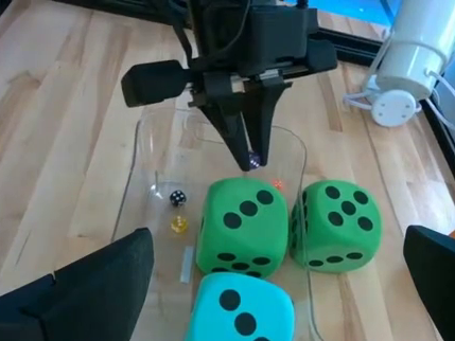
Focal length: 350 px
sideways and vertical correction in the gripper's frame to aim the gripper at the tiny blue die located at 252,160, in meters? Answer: Left: 0.013 m, down: 0.030 m.
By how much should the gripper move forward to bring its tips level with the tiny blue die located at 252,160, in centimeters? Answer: ~21.2 cm.
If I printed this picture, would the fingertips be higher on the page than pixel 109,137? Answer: No.
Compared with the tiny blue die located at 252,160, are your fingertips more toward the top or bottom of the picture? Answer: Bottom.
